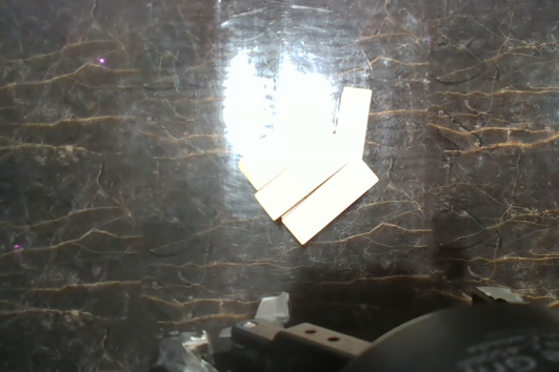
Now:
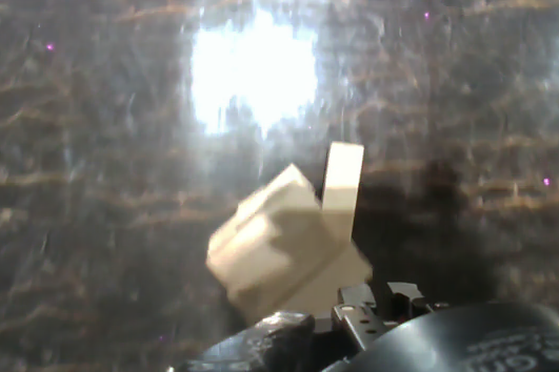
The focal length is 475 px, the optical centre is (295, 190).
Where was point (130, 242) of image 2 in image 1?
[171, 174]
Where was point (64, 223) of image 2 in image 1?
[117, 156]
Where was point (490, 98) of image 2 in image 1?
[482, 54]
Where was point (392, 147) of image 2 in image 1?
[397, 94]
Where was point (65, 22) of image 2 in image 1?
out of view
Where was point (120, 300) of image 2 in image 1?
[160, 224]
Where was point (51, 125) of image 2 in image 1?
[109, 75]
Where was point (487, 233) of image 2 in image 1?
[483, 173]
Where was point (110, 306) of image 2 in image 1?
[151, 229]
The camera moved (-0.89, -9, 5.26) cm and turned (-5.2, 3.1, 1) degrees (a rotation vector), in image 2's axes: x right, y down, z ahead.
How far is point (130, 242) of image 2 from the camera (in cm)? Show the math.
In image 1: (171, 174)
Lens distortion: small
With the camera's turn undone = (171, 174) rotated by (5.2, -3.1, -1) degrees = (141, 132)
Parallax in y = 132 - 242 = -110 px
Pixels from centre = 132 - 190 = -58 px
Depth = (focal length * move down - pixels from centre * move ahead) / parallax = (475 * (-9) - (-58) * 5.26) / (-110) = (-4275 - (-305.08)) / (-110) = -3969.92 / (-110) = 36.1 cm
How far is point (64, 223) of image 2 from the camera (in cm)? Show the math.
In image 1: (117, 156)
Lens distortion: small
With the camera's turn undone = (117, 156) rotated by (5.2, -3.1, -1) degrees = (84, 114)
Parallax in y = 114 - 223 = -109 px
Pixels from centre = 114 - 190 = -76 px
Depth = (focal length * move down - pixels from centre * move ahead) / parallax = (475 * (-9) - (-76) * 5.26) / (-109) = (-4275 - (-399.76)) / (-109) = -3875.24 / (-109) = 35.6 cm
